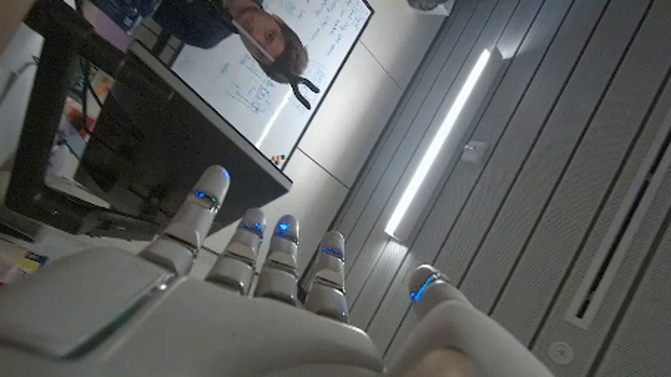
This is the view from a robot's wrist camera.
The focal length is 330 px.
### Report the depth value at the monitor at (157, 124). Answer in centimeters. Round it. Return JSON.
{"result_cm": 67}

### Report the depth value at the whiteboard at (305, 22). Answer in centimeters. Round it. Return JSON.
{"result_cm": 201}

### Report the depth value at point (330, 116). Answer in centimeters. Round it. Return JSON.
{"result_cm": 241}

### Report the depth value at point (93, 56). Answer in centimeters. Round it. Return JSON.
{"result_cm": 44}

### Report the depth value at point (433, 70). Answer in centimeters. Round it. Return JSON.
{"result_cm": 254}

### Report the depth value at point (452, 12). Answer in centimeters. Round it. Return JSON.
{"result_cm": 270}

